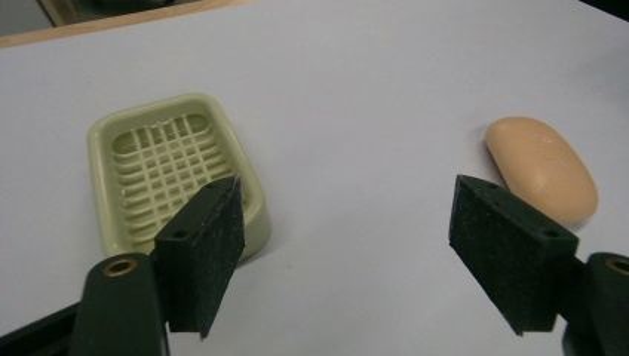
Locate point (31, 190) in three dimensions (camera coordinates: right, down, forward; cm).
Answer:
(-18.9, 0.8, 21.3)

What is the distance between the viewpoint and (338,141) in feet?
0.829

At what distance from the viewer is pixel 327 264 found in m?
0.190

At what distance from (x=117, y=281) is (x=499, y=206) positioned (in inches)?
3.32

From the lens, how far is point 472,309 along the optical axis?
17.7 cm

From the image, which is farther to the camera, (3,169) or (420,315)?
(3,169)

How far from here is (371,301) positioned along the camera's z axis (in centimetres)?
17.8

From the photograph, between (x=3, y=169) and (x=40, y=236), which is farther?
(x=3, y=169)

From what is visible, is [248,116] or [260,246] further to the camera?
[248,116]

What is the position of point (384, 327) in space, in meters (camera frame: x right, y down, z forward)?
(0.037, 0.079, 0.170)

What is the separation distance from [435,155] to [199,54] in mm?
244

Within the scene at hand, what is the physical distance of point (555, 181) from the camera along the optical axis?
20.5 cm

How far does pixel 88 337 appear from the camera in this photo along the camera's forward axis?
49 millimetres

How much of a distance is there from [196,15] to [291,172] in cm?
25.7

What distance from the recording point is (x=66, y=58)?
0.306 m

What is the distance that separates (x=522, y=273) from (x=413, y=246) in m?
0.134

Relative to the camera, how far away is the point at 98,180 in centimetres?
18.3
